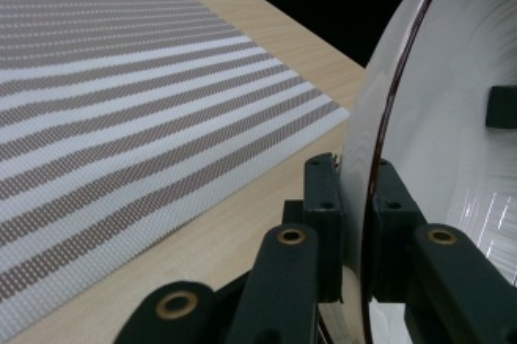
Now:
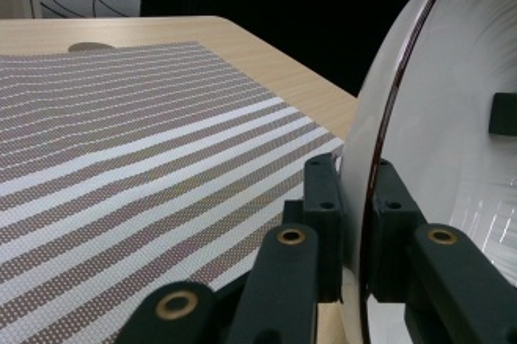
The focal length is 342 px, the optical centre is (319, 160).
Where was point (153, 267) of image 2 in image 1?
[77, 198]
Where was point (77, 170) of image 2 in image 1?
out of view
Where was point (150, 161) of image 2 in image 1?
[85, 86]
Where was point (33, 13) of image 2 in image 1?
out of view
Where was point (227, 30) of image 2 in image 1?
out of view
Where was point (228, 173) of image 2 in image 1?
[180, 107]
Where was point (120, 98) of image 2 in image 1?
[54, 16]
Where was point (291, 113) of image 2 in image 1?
[259, 53]
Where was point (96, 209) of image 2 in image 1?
[9, 132]
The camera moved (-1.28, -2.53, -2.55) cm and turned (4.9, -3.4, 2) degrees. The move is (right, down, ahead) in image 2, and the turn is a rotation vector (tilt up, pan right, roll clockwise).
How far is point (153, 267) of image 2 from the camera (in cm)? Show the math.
In image 1: (77, 198)
Lens distortion: small
Without the rotation = (77, 198) rotated by (-4.9, 3.4, -2) degrees = (105, 234)
Parallax in x = 105 - 153 = -48 px
Pixels from centre = 105 - 319 = -214 px
Depth = (focal length * move right - pixels from centre * move ahead) / parallax = (342 * (-1.28) - (-214) * (-2.55)) / (-48) = (-437.76 - 545.7) / (-48) = -983.46 / (-48) = 20.5 cm
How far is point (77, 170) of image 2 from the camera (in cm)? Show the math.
In image 1: out of view, so can't triangulate
Depth by eye ~ 23.5 cm
